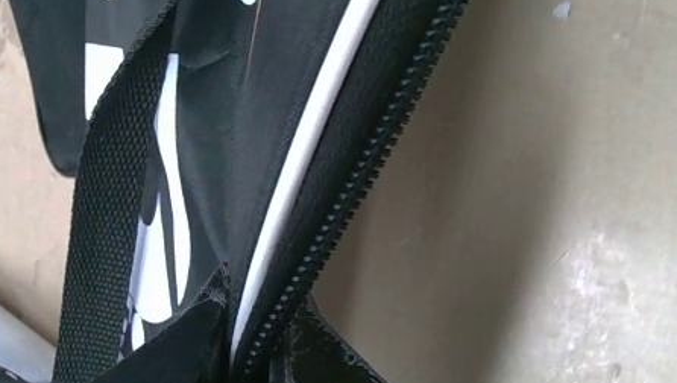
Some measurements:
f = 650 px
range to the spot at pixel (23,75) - 0.368 m
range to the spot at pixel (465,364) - 0.262 m
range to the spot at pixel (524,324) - 0.246 m
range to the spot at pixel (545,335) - 0.243 m
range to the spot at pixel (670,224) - 0.216 m
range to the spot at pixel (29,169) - 0.381 m
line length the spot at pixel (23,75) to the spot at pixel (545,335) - 0.312 m
